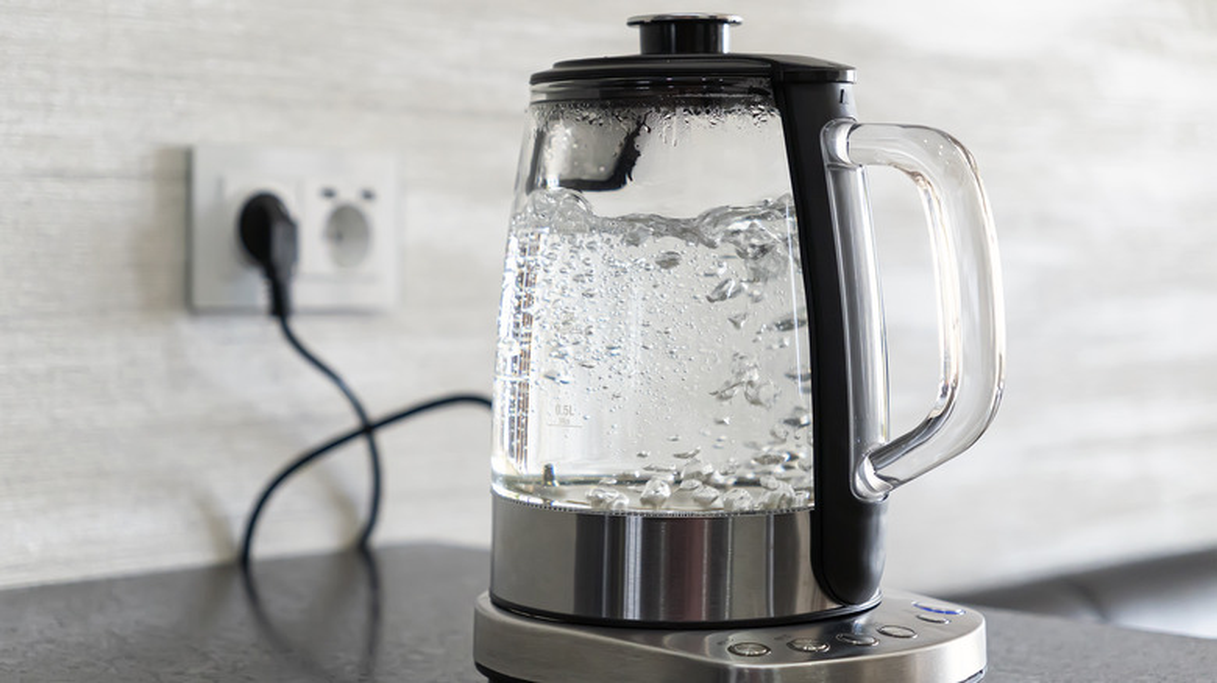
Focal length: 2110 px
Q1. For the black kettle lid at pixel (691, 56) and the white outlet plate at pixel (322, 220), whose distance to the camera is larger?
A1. white outlet plate

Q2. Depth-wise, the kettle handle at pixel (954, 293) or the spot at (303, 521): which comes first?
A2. kettle handle at pixel (954, 293)

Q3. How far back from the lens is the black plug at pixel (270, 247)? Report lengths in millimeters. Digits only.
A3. 1155

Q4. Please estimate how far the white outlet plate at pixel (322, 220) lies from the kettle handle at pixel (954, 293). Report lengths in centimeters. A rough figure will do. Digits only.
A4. 44

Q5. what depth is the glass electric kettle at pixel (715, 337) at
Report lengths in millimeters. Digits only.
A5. 893

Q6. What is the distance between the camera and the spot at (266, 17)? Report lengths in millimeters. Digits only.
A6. 1168

